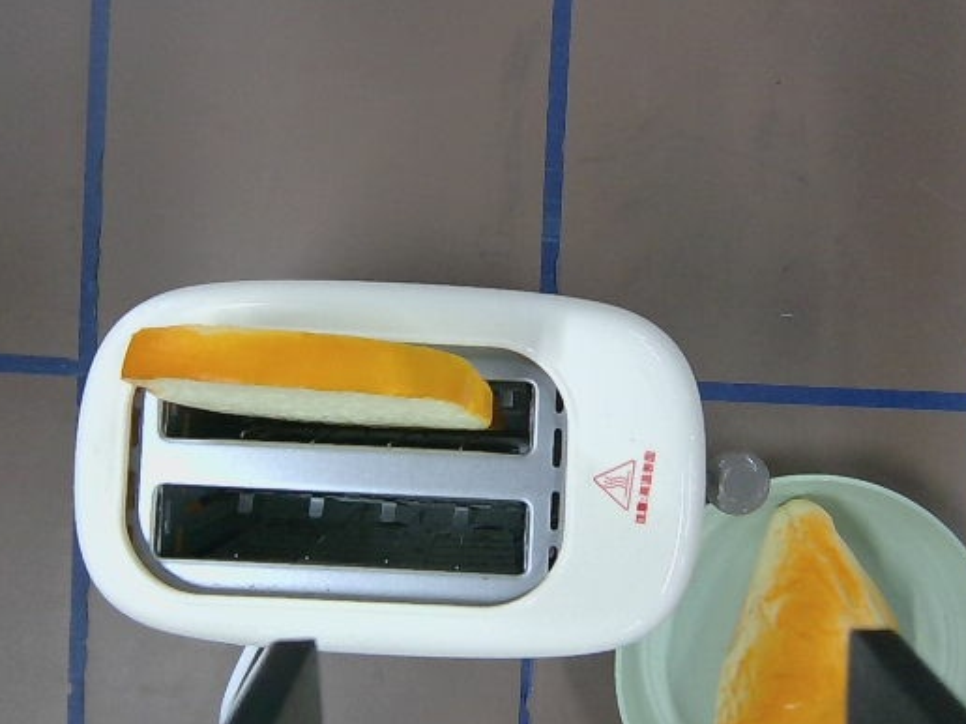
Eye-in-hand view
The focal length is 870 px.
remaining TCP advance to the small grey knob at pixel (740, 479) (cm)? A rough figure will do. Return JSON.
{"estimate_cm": 16}
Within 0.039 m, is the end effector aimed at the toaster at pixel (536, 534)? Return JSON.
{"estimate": true}
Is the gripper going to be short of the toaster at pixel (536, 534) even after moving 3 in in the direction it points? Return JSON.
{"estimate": true}
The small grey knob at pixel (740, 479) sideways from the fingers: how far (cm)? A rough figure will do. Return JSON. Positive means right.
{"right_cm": 7}
